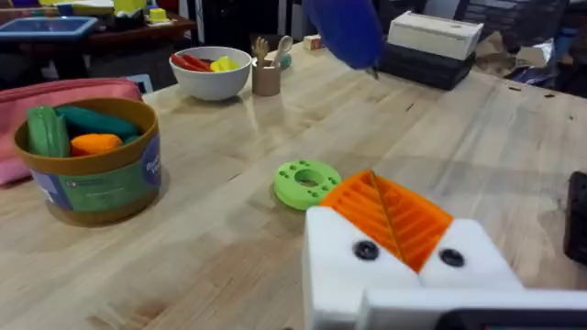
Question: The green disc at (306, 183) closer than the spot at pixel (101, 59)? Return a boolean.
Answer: True

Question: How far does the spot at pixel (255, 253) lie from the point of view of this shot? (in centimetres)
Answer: 35.8 centimetres.

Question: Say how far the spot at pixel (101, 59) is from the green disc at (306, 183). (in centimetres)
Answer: 142.2 centimetres.

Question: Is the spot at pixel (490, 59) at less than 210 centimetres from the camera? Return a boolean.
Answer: True

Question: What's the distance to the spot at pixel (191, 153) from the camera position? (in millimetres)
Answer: 505 millimetres.

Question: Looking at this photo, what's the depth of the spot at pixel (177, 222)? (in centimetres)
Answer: 38.8 centimetres.

